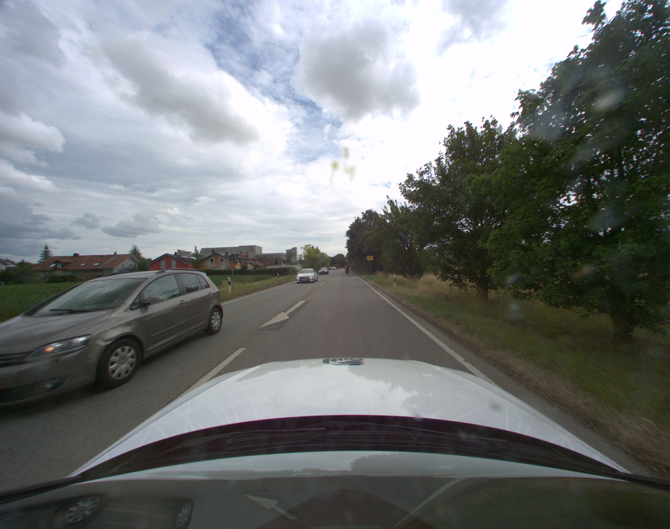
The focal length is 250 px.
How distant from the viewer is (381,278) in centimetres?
2595

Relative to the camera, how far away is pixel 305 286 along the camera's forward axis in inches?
781

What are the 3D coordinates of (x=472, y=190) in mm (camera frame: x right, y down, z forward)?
(3191, -1714, 6030)

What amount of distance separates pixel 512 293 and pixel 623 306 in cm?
168

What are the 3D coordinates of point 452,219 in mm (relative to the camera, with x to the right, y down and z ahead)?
(4110, -1551, 9160)

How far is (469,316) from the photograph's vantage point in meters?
6.29

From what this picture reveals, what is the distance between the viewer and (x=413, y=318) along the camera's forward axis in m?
7.09

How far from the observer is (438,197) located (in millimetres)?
8232

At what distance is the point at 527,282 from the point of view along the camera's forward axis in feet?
17.8

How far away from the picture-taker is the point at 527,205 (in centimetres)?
487

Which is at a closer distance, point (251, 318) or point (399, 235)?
point (251, 318)

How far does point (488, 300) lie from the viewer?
331 inches

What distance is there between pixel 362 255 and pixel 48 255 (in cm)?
8128

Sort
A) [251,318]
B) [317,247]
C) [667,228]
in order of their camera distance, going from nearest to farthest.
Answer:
[667,228] < [251,318] < [317,247]

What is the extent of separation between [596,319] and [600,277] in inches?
64.0

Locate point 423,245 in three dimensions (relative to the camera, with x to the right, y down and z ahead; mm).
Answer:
(3805, -766, 11345)

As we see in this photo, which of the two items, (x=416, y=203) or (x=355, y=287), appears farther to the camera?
(x=355, y=287)

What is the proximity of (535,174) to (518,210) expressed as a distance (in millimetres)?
766

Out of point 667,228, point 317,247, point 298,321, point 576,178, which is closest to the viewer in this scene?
point 667,228

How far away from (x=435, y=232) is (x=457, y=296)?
8.12ft

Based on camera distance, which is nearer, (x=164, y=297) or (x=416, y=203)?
(x=164, y=297)

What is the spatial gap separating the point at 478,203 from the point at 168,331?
8.53 m

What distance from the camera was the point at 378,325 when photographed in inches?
250
